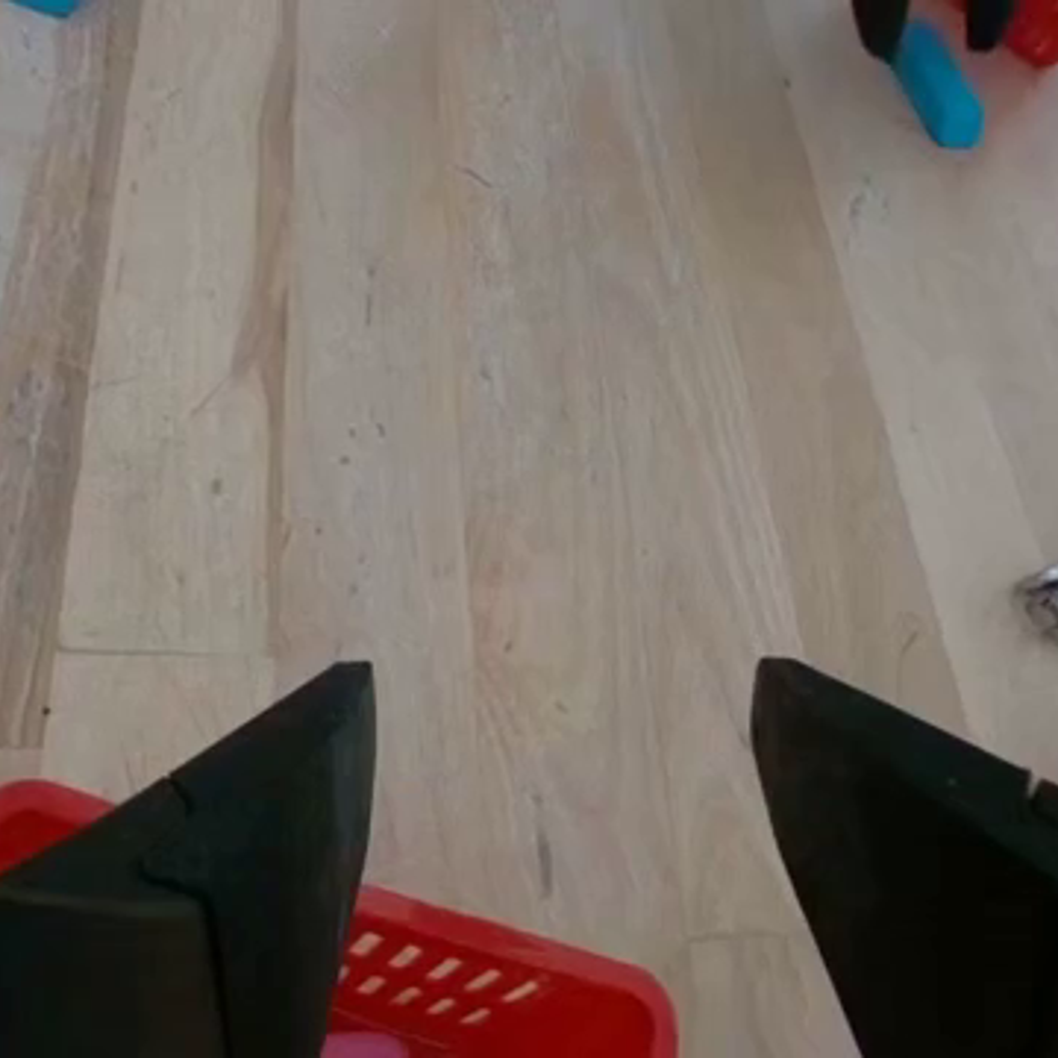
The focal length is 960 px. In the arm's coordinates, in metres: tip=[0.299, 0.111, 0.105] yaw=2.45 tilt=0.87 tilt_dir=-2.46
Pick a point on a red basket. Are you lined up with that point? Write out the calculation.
Red basket: at (456, 983)
Where the gripper would land, going straight down: (401, 853)
Gap right in the image ≈ 0.003 m
Gap up in the image ≈ -0.027 m
Image right, in the arm's axes = (cos(yaw), sin(yaw)) = (cos(2.45), sin(2.45)) = (-0.770, 0.638)
Image up, in the arm's axes = (-sin(yaw), cos(yaw)) = (-0.638, -0.770)
Move = gap right × image right + gap up × image up = 0.003 × (-0.770, 0.638) + (-0.027) × (-0.638, -0.770) = (0.015, 0.023) m
New position = tip + move = (0.299, 0.111) + (0.015, 0.023) = (0.314, 0.134) m
Length of the move = √(0.015² + 0.023²) = 0.027 m
Lined up (within 0.02 m)? 0.027 ≥ 0.02, so no
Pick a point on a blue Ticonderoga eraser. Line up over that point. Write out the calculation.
Blue Ticonderoga eraser: at (947, 104)
Where the gripper would land, going straight down: (401, 853)
Gap right in the image ≈ 0.206 m
Gap up in the image ≈ 0.290 m
Image right, in the arm's axes = (cos(yaw), sin(yaw)) = (cos(2.45), sin(2.45)) = (-0.770, 0.638)
Image up, in the arm's axes = (-sin(yaw), cos(yaw)) = (-0.638, -0.770)
Move = gap right × image right + gap up × image up = 0.206 × (-0.770, 0.638) + 0.290 × (-0.638, -0.770) = (-0.344, -0.092) m
New position = tip + move = (0.299, 0.111) + (-0.344, -0.092) = (-0.045, 0.019) m
Length of the move = √((-0.344)² + (-0.092)²) = 0.356 m
Already lined up (within 0.02 m)? 0.356 ≥ 0.02, so no
